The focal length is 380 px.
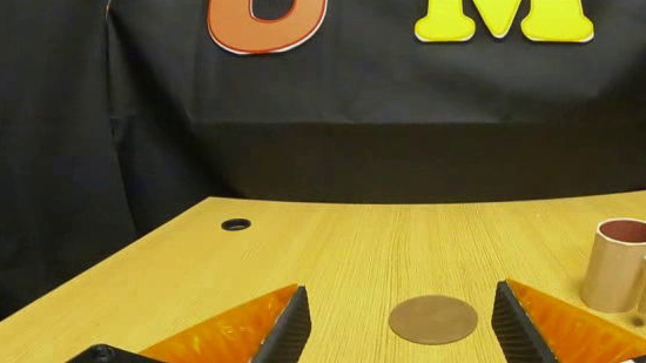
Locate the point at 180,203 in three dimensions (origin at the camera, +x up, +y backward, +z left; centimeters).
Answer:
(-6.5, -82.3, 33.0)

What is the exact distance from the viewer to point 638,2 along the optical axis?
0.49 m

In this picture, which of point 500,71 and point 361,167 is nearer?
point 500,71

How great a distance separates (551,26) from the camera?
573mm

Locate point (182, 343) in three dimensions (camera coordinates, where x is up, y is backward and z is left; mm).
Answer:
(-55, -97, 44)

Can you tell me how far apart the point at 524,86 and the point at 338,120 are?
1.213 feet

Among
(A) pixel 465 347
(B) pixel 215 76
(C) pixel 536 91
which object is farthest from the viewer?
(B) pixel 215 76

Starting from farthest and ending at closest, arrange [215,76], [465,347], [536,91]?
[215,76], [536,91], [465,347]

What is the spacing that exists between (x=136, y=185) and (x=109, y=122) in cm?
17.1

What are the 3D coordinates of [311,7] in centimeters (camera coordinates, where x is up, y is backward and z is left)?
(38.8, -67.6, 3.6)

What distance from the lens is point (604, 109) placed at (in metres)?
0.58

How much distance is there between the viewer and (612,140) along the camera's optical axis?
1.969ft

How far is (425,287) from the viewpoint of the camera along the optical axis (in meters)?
0.41

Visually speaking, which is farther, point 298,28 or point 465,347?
point 298,28

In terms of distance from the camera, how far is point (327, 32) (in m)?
0.68

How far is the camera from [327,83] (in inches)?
27.77

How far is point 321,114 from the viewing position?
28.41 inches

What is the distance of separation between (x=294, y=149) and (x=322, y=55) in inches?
8.68

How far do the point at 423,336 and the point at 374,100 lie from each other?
506 millimetres

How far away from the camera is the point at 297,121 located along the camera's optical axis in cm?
73.5

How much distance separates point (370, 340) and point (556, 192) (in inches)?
22.22

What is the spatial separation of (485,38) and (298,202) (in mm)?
518
